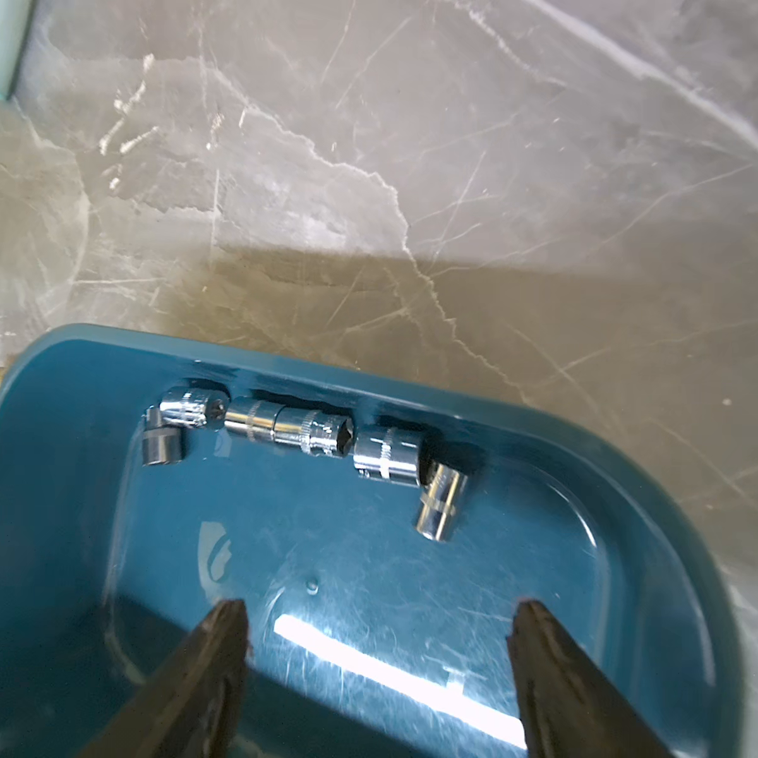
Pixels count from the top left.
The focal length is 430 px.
Prompt: Tell me how long the silver socket at (389, 453) is, end to end.
Response: 27 millimeters

Prompt: How far into the scene is the silver socket at (389, 453), counting from the camera?
Response: 156 millimeters

